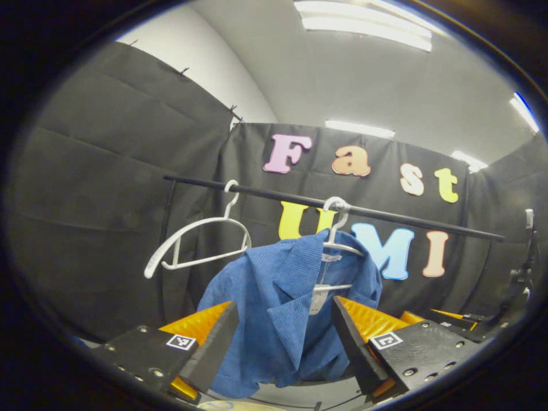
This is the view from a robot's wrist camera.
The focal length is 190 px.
Question: Is the point at x=272, y=181 nearer the camera than the point at x=347, y=249, or is it the reverse?
Answer: The point at x=347, y=249

Question: How far away does the point at x=354, y=124 sit from the point where this was shot in cm?
Answer: ~259.9 cm

Question: Please tell me the depth of the point at x=389, y=245 as seen from the camera. Use cm.
Answer: ~84.7 cm

Question: What is the depth separation between the point at x=245, y=289 and the point at x=393, y=117, the farther of the two in cm?
Answer: ~175.3 cm

Question: From where this photo was taken, how far away is the point at x=366, y=178 in cm?
Answer: ~106.9 cm

Question: Tell me the distance between the point at x=245, y=289 and the point at x=366, y=178. Use cm.
Answer: ~109.1 cm

Question: Judging from the image, how far is the point at x=389, y=245 from the point at x=354, y=124 in cm?
Answer: ~263.0 cm

